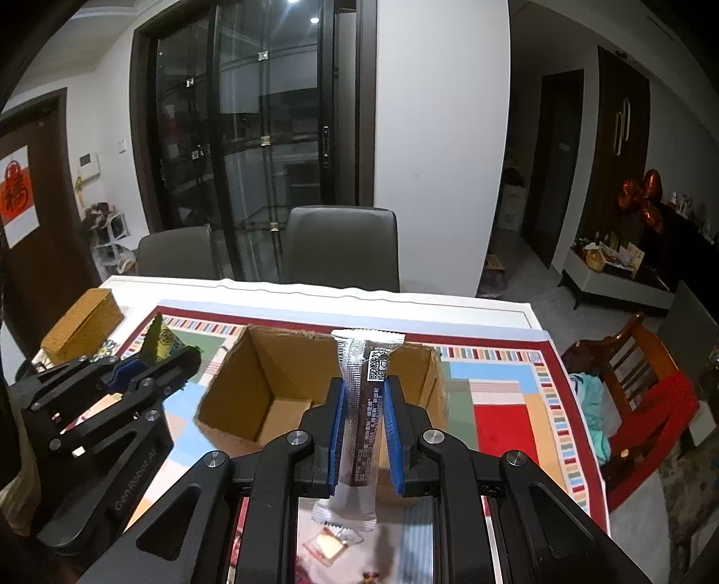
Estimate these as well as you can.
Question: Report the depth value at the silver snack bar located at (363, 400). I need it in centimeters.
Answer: Somewhere near 11.0 centimeters.

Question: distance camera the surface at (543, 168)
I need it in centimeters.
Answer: Somewhere near 236.3 centimeters.

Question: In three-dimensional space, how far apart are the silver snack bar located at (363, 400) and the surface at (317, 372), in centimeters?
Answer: About 24.9 centimeters apart.

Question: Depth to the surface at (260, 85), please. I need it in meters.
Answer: Looks like 0.995 meters.

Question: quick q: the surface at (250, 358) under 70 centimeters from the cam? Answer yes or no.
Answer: yes

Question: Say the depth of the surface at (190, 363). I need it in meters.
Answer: It's roughly 0.137 meters from the lens.

